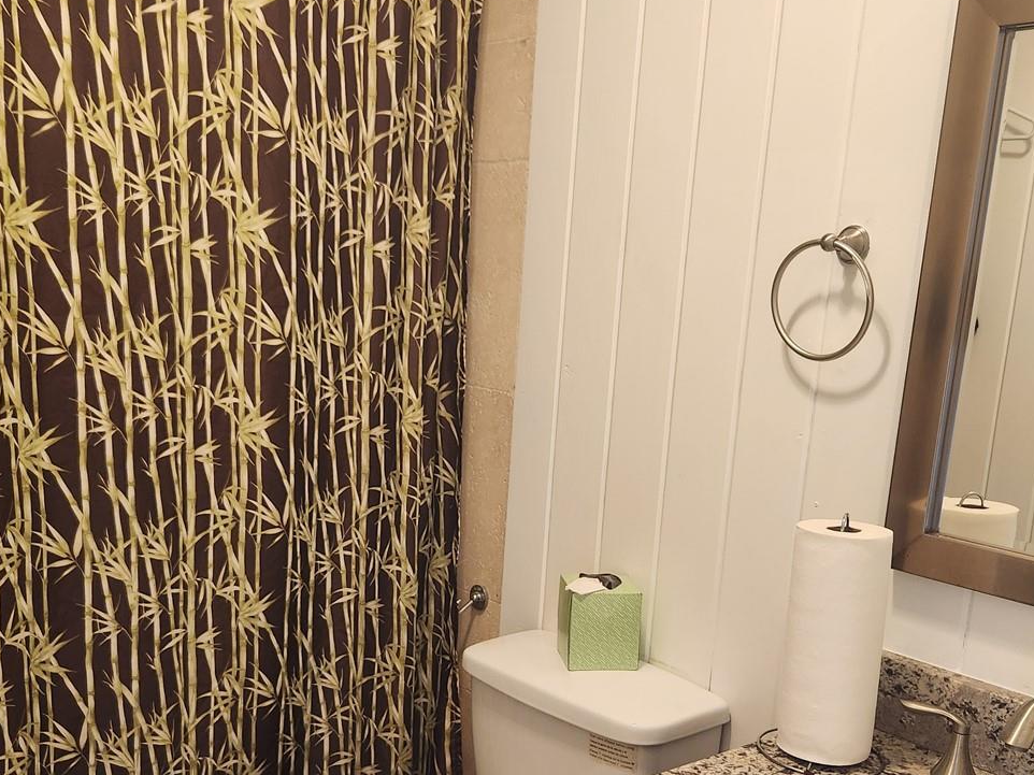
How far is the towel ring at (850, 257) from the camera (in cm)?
149.5
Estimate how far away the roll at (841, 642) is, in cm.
139.5
